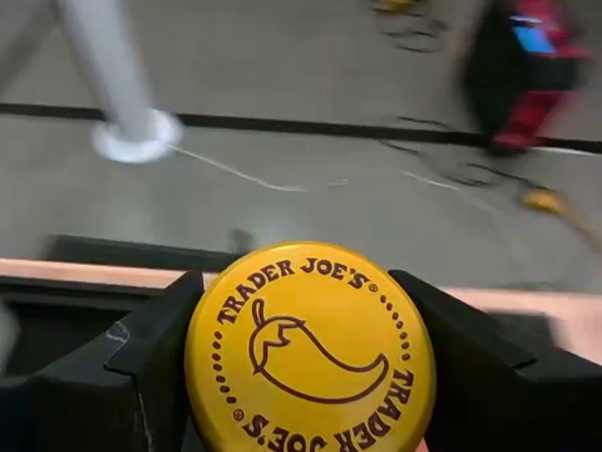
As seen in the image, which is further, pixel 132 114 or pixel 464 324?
pixel 132 114

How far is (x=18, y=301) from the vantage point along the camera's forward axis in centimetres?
28.2

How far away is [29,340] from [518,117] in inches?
58.68

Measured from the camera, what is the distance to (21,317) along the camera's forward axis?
0.29m

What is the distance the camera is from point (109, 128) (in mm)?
1526

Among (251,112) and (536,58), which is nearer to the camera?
(536,58)

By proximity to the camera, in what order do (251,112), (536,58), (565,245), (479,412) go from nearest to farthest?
1. (479,412)
2. (536,58)
3. (565,245)
4. (251,112)

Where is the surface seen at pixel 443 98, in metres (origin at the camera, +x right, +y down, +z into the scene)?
(0.585, -0.529, 1.744)

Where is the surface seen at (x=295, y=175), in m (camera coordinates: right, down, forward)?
(-0.024, -0.183, 1.474)

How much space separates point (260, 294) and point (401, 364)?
1.17 inches

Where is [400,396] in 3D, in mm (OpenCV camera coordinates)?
(18, 31, 75)

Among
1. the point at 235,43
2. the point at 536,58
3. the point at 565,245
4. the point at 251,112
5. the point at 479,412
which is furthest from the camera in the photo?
the point at 235,43

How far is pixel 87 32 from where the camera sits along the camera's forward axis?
111.4 cm

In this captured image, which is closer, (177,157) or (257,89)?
(177,157)

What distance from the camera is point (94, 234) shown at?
1.28 metres

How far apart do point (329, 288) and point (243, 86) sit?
5.837 ft

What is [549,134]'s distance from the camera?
1.65 m

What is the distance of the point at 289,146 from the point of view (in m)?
1.55

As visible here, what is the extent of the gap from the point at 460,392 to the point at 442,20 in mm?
2345

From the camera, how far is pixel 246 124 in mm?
1604

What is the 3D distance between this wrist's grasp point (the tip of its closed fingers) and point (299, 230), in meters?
1.24

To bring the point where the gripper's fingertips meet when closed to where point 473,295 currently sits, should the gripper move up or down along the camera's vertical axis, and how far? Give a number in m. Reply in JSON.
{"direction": "down", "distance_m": 0.034}

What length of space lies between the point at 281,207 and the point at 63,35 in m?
1.48

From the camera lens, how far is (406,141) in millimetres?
1597

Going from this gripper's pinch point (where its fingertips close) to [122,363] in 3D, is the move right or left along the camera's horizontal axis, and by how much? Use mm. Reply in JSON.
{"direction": "left", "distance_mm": 28}

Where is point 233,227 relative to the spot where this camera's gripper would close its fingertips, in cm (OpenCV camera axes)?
(-22.3, -1.2, 122.3)

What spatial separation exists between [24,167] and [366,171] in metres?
1.26
